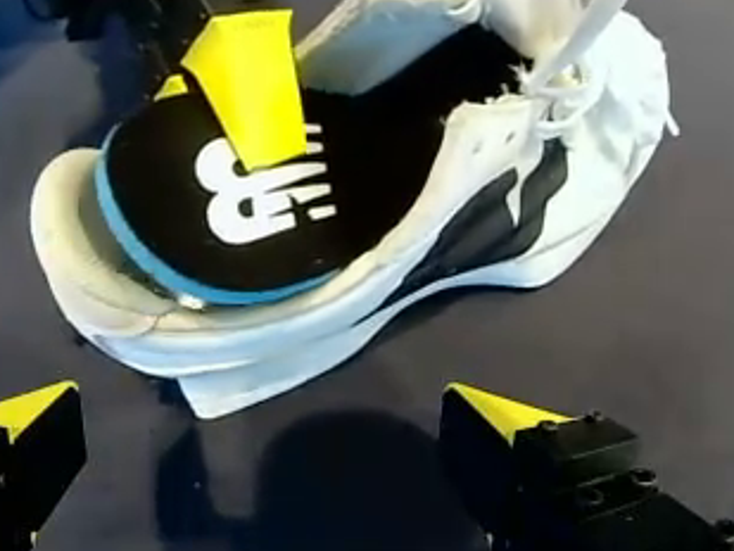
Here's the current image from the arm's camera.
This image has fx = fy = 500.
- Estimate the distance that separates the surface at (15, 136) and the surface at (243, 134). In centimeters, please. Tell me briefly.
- ~20.7 cm
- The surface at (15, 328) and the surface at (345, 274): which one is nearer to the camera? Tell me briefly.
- The surface at (345, 274).
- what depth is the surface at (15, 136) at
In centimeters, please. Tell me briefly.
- Maybe 22.9 cm.
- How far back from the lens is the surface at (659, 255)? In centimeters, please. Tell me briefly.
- Close to 23.0 cm.
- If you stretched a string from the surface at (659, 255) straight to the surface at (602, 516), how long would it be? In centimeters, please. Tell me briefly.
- About 20.8 cm apart.
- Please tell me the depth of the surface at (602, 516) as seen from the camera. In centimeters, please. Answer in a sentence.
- I'd say 6.3 cm.
